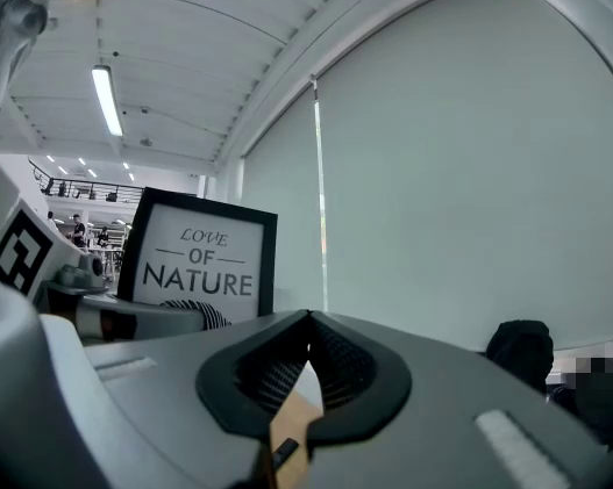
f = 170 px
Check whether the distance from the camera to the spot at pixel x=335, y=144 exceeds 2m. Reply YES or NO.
NO
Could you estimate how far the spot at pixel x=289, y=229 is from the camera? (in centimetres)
143.4cm, roughly.
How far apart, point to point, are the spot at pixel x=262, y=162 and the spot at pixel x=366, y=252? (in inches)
Roughly 65.9in in a straight line.
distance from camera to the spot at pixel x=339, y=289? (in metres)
Depth: 1.031m.
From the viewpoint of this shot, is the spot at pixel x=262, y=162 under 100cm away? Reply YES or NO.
NO
